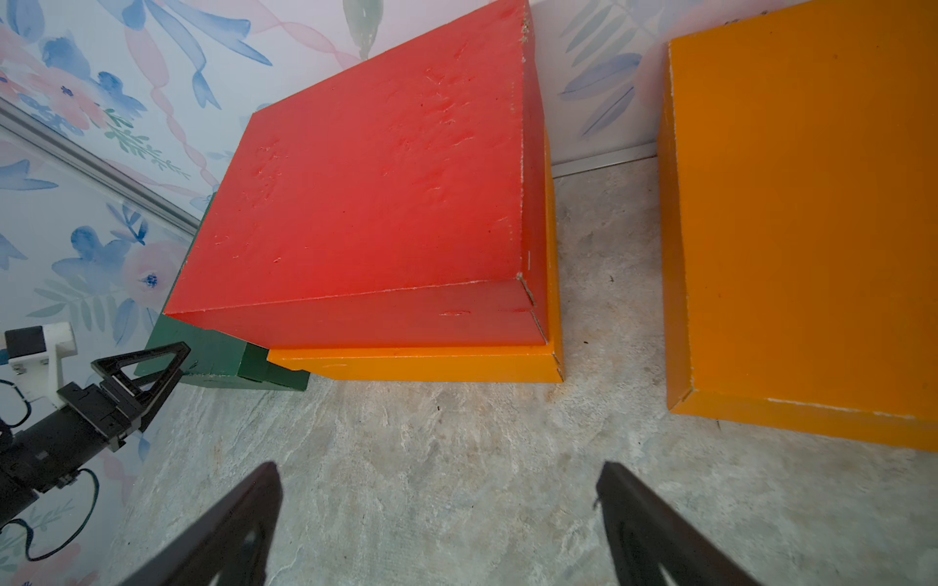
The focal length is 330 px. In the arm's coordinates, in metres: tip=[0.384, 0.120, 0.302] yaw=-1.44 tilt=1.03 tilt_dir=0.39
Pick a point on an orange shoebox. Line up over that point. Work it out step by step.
Orange shoebox: at (799, 147)
Going straight down, the gripper lands at: (564, 489)
Error right in the image ≈ 0.220 m
Error up in the image ≈ 0.211 m
Image right, in the arm's axes = (cos(yaw), sin(yaw)) = (cos(-1.44), sin(-1.44)) = (0.130, -0.991)
Image up, in the arm's axes = (-sin(yaw), cos(yaw)) = (0.991, 0.130)
Move = error right · image right + error up · image up = 0.220 · (0.130, -0.991) + 0.211 · (0.991, 0.130) = (0.238, -0.191) m
Goal = tip + move = (0.384, 0.120) + (0.238, -0.191) = (0.622, -0.071) m
Length of the move = √(0.238² + (-0.191)²) = 0.305 m
Lined up already (within 0.02 m)? 0.305 ≥ 0.02, so no
